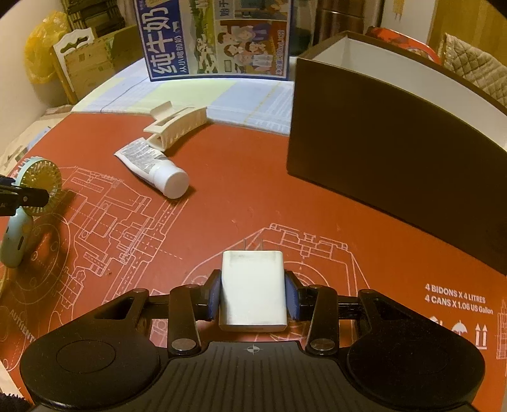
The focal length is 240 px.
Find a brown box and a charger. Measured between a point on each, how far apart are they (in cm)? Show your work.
Brown box: pixel (390, 152), depth ≈ 15.7 cm
Charger: pixel (253, 293), depth ≈ 12.4 cm
Offset across the image ≈ 14.0 cm
Depth offset = 15.7 − 12.4 = 3.3 cm
Distance = √(offset across the image² + depth offset²) = √(14.0² + 3.3²) = 14.4 cm
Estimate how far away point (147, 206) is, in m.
0.214
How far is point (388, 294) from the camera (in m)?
0.160
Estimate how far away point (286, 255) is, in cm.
18.4
